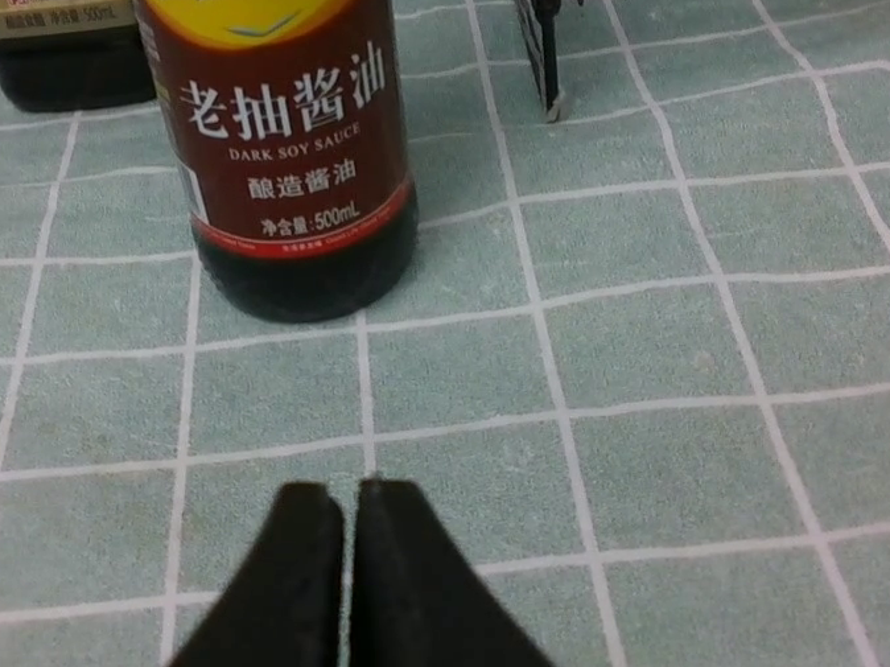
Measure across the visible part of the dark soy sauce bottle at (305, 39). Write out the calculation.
Actual span: about 5.9 cm
Opposite edges: (149, 57), (394, 29)
Span in the image = sqrt((394 - 149)^2 + (57 - 29)^2) = 247 px
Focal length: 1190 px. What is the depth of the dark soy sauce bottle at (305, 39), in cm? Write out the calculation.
Distance = focal length * actual span / span in the image = 1190 * 5.9 / 247 = 28.4 cm
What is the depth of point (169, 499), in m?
0.290
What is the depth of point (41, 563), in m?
0.281
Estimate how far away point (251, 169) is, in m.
0.293
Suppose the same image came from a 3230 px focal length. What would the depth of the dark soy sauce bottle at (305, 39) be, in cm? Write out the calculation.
Distance = focal length * actual span / span in the image = 3230 * 5.9 / 247 = 77.2 cm
